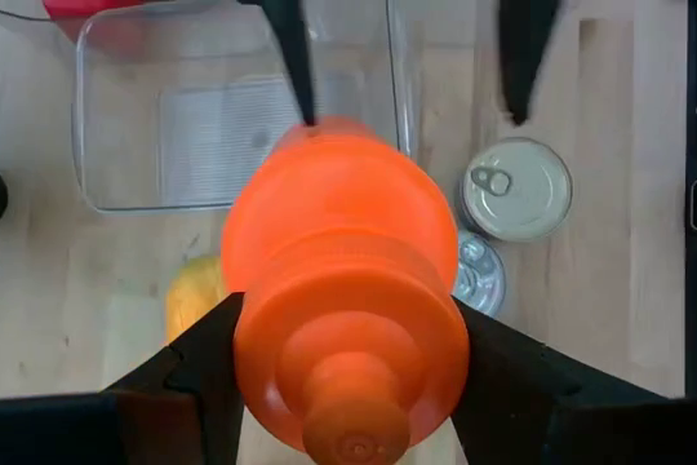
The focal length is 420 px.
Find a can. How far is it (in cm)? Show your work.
Location: (516, 182)
Edges: (461, 189), (572, 189)
Span in pixels = 572 - 461 = 111 px
Physical span: about 8.7 cm
Depth = focal length * physical span / span in pixels = 420 * 8.7 / 111 = 32.9 cm
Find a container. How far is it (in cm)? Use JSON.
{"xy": [187, 110], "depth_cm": 41.0}
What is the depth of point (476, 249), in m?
0.34
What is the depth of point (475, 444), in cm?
7.9
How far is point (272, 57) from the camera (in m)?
0.41
